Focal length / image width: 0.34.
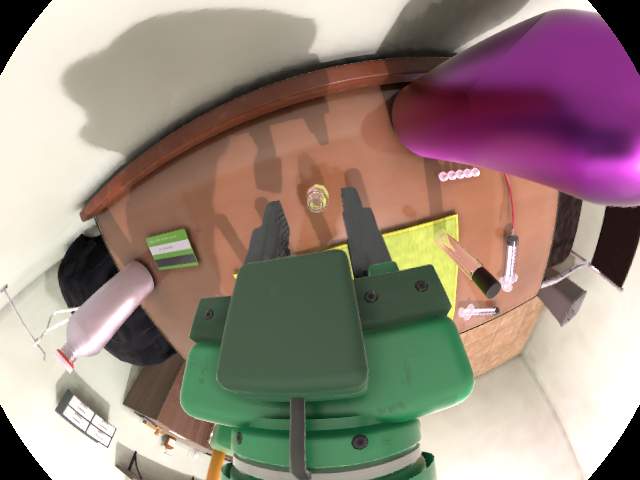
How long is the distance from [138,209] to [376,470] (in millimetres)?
358

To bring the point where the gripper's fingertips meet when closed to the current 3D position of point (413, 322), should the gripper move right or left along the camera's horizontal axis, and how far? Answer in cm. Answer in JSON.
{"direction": "right", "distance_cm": 3.3}

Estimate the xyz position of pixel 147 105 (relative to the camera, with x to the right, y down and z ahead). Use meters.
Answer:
(-0.130, -0.101, 0.104)

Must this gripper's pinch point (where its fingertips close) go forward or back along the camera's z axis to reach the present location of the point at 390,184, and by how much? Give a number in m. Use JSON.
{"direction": "forward", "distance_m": 0.065}

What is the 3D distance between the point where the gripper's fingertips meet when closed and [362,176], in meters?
0.092

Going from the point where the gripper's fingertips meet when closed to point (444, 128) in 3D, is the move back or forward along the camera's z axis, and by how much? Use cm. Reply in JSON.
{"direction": "back", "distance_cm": 5.0}

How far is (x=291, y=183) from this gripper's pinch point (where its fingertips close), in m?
0.081

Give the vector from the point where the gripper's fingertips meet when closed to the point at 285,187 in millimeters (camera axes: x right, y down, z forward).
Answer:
(-32, -34, 69)

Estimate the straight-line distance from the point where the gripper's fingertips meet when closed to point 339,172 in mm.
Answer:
82

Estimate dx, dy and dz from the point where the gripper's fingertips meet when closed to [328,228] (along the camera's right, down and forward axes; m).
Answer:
(0.014, 0.009, 0.087)

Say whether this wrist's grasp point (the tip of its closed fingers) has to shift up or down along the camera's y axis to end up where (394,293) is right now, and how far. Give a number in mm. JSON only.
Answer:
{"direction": "down", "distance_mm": 40}

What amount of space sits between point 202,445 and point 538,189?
1.962 metres

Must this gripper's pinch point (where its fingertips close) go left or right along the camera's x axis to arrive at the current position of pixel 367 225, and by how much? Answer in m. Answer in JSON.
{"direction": "right", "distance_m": 0.029}

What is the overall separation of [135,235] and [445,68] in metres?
0.410

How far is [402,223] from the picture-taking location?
0.786ft

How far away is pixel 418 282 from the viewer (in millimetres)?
67

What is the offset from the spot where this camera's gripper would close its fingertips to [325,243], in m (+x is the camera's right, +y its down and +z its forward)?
(0.011, 0.026, 0.095)

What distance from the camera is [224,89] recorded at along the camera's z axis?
0.148 meters

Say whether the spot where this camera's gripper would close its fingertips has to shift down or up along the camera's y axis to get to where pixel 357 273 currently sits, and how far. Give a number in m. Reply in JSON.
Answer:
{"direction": "down", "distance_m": 0.036}

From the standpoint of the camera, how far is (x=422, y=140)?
0.149 m
